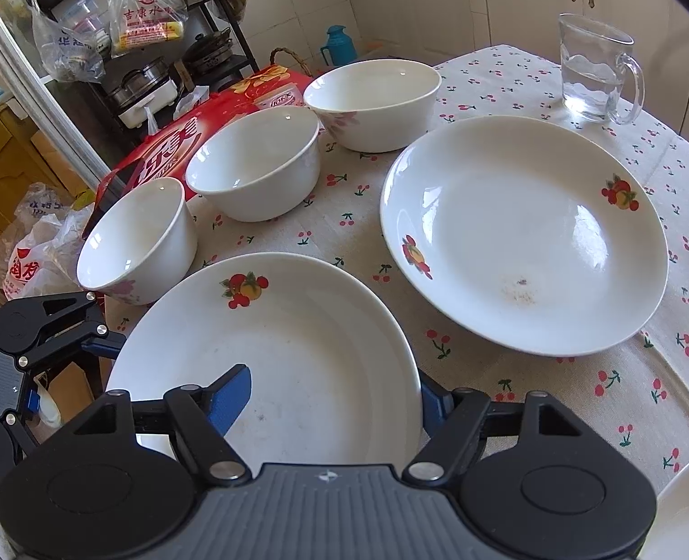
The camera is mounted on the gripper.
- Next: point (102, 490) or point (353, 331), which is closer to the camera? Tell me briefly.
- Point (102, 490) is the nearer one.
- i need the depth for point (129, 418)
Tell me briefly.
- Around 65 millimetres.
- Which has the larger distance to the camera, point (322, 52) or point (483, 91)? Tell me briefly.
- Looks like point (322, 52).
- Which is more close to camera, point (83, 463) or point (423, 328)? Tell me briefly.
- It looks like point (83, 463) is nearer.
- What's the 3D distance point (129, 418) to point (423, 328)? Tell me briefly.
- Best guess: 147 millimetres.
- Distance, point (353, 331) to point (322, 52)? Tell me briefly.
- They're about 1641 millimetres apart.
